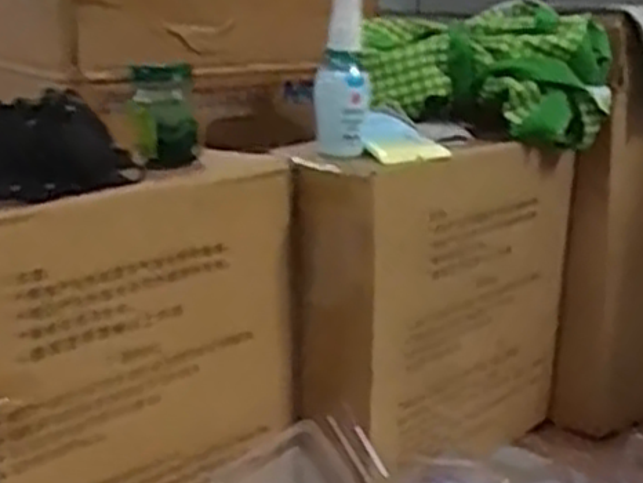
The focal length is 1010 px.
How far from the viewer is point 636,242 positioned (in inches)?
35.08

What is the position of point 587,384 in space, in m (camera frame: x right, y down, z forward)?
(0.241, 0.129, 0.902)

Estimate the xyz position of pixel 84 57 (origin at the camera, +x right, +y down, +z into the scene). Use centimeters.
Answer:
(-20.4, -15.8, 87.8)

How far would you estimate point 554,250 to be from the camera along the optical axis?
0.910m

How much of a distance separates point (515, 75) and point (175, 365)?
0.358 m

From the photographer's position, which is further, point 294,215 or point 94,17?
point 94,17

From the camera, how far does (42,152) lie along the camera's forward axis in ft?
1.943

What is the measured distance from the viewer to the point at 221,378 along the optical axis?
2.277 ft

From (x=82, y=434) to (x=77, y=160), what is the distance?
0.166 meters

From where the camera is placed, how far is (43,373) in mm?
581

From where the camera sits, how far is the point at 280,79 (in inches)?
39.60

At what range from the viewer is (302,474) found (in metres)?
0.771

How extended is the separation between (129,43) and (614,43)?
42.2 cm

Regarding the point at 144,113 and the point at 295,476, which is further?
the point at 295,476

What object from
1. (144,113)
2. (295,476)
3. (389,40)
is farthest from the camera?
(389,40)

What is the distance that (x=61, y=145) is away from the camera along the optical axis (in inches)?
23.72

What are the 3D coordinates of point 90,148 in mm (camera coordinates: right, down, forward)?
(-141, -57, 621)

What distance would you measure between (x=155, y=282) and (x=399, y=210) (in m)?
0.184

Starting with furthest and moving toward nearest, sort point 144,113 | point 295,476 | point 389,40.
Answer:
point 389,40, point 295,476, point 144,113

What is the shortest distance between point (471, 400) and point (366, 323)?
0.166 m

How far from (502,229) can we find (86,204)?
36.3 cm

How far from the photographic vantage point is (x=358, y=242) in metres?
0.710

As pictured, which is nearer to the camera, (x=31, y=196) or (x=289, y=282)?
(x=31, y=196)
